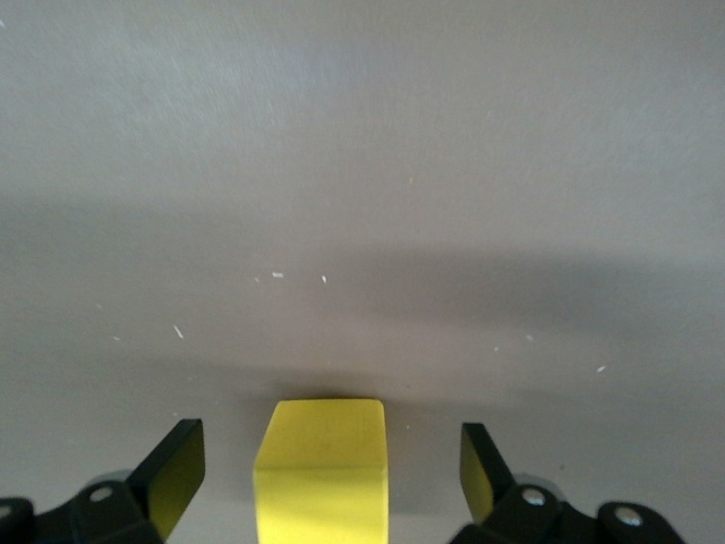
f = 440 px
How much should the end effector move right or left, up or down, and forward or back to get to the block at (x=321, y=465) in cm?
Answer:
0.6 left, then 1.2 down, then 0.1 back
